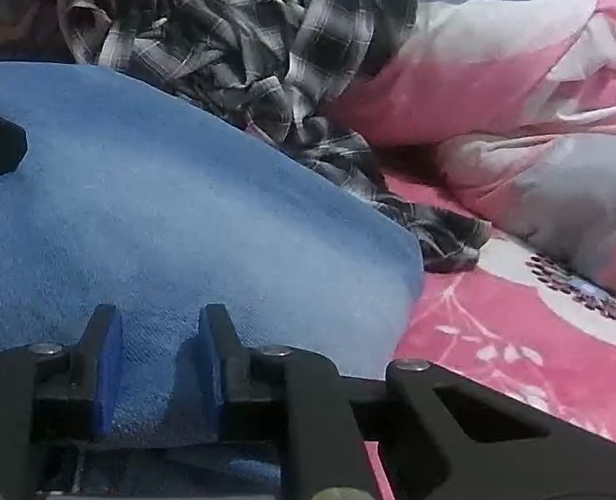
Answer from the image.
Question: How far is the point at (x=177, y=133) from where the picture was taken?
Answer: ~10.2 inches.

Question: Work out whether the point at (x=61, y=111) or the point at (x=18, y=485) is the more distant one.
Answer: The point at (x=61, y=111).

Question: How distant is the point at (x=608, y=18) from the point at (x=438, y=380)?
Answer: ~28.9 inches.

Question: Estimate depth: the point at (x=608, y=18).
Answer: ~26.3 inches.

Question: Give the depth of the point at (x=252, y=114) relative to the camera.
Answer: ~18.8 inches.

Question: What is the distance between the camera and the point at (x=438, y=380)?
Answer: ~3.7 inches.

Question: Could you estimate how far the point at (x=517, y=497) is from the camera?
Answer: ~2.5 inches.

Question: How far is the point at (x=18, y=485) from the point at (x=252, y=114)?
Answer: ~17.3 inches.

